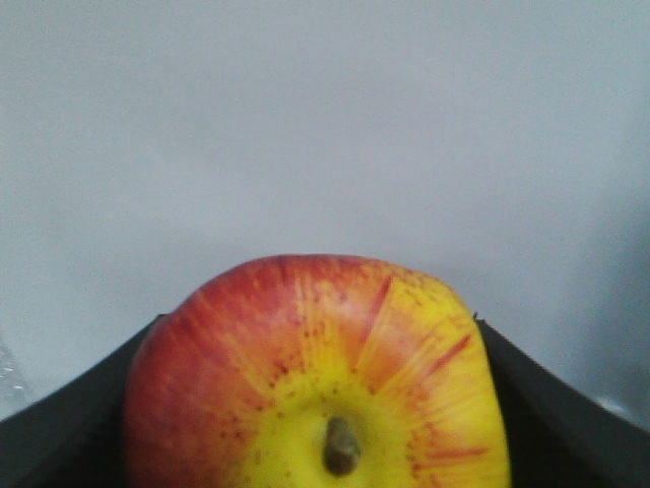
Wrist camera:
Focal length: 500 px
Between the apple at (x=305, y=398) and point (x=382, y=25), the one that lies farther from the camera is point (x=382, y=25).
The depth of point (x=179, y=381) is 3 in.
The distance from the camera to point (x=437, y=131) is 8 in.
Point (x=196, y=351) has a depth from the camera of 3 in.
